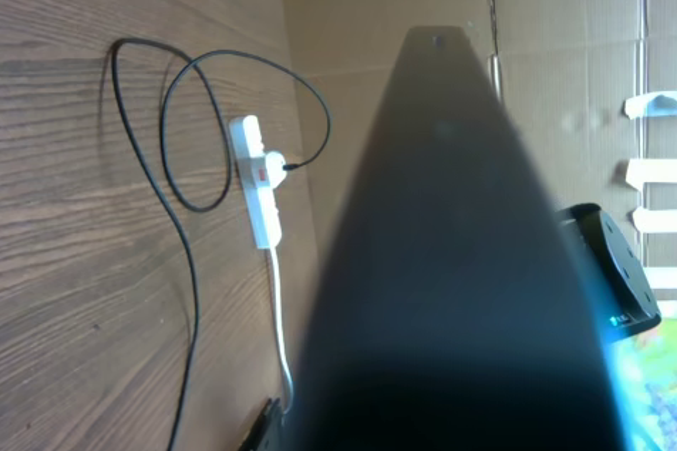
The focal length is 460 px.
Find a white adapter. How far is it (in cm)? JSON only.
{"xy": [260, 165], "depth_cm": 67.8}
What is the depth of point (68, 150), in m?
0.367
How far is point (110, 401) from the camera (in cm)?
38.7
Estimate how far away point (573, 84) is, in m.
0.981
